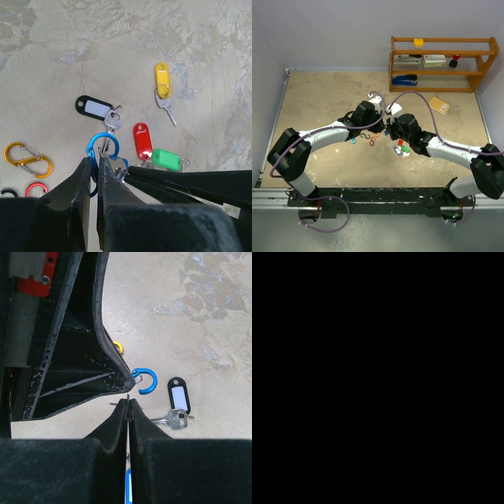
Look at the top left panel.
Depth comparison of the mottled beige tabletop @ (16, 63) and the small silver keys @ (114, 119): the farther is the small silver keys.
The black clip @ (2, 192) lies at roughly 19.9 cm from the camera.
The real-world length of the red plastic tag @ (142, 138) comes to approximately 4.9 cm.
The depth of the red plastic tag @ (142, 138) is 26.1 cm.
Measured from the camera, the closer of the yellow plastic tag @ (162, 79) and the orange S-shaped clip @ (27, 159) is the orange S-shaped clip.
In terms of distance to the camera, between the green plastic tag @ (166, 159) and the red clip @ (36, 189) the larger belongs to the green plastic tag.
